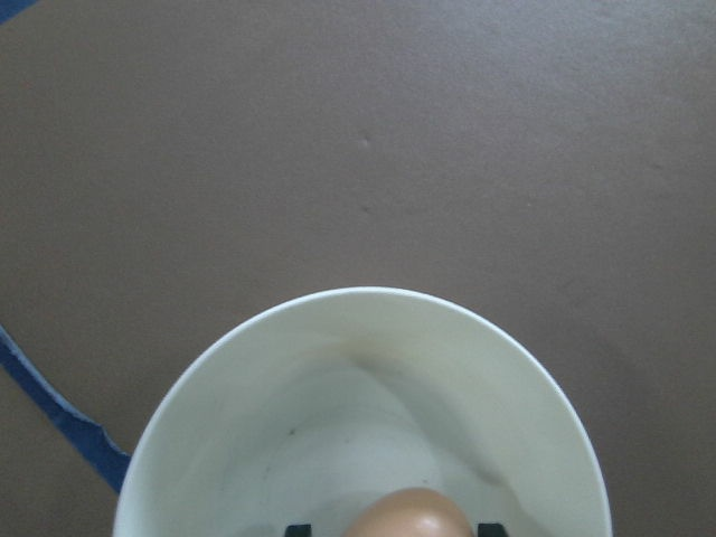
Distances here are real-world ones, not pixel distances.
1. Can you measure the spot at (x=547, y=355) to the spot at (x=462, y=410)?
Roughly 1.6 in.
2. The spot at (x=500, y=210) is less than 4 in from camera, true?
Nope
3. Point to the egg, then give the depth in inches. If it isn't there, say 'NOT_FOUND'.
(x=410, y=514), 6.3 in
